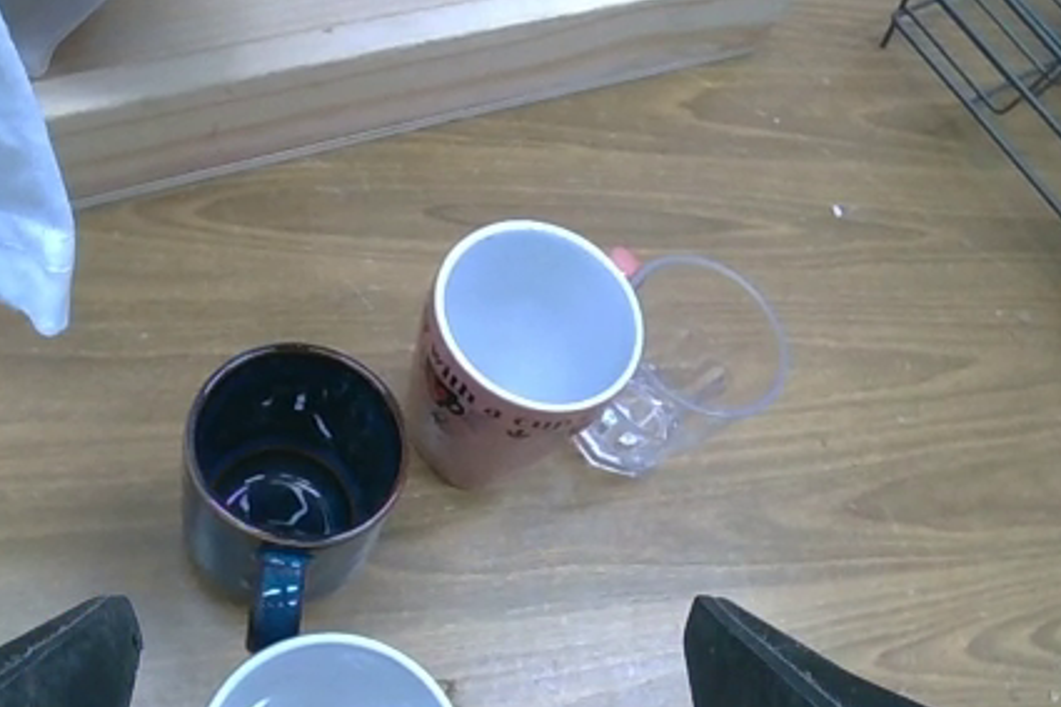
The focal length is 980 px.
Which side of the pink-printed mug located at 525,341 needs a block so the dark mug located at 295,453 can't slide sideways into it, left or right, from the camera's view?
Options: right | left
Answer: left
If a plate must go to the right of both the pink-printed mug located at 525,341 and the dark mug located at 295,453 in the image, which one must it go beside, the dark mug located at 295,453 or the pink-printed mug located at 525,341?
Options: the dark mug | the pink-printed mug
Answer: the pink-printed mug
